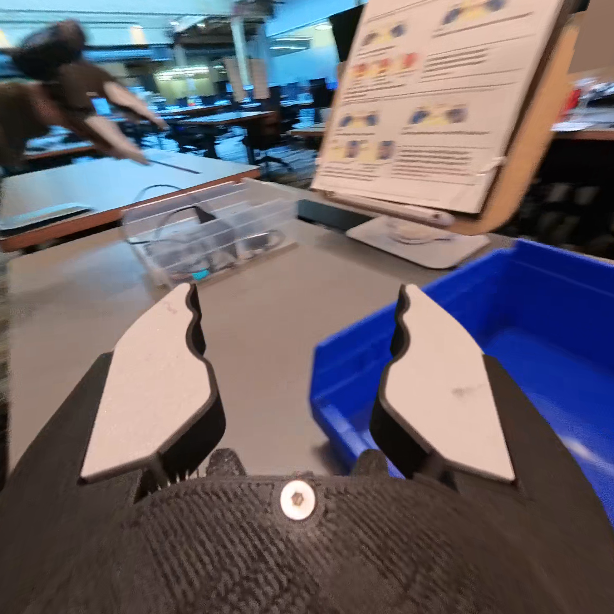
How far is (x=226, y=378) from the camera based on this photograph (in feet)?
1.099

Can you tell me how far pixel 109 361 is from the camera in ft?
0.267

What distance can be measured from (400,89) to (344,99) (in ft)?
0.349

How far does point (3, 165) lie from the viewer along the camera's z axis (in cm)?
38.5

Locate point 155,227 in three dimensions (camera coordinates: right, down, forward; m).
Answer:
(-0.328, -0.172, 0.603)

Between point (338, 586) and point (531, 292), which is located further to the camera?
point (531, 292)

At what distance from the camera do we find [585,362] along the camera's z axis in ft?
1.026

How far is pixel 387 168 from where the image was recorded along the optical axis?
44.7 centimetres

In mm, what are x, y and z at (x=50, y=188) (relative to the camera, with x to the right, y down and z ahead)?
(-996, -461, 1068)

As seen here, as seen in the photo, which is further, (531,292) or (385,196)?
(385,196)

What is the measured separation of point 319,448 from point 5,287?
2924mm

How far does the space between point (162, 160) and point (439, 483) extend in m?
1.652

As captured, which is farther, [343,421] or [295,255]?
[295,255]

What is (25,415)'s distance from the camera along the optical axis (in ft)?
1.031

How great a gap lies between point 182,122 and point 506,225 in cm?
376.3

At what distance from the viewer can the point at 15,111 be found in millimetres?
367

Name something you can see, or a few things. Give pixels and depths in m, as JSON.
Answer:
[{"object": "empty blue bin", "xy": [511, 327], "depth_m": 0.360}, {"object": "white stand", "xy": [419, 238], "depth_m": 0.552}, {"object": "person", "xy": [47, 93], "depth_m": 0.371}, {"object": "printed sheet", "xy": [437, 86], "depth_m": 0.396}]

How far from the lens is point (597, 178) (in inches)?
55.08
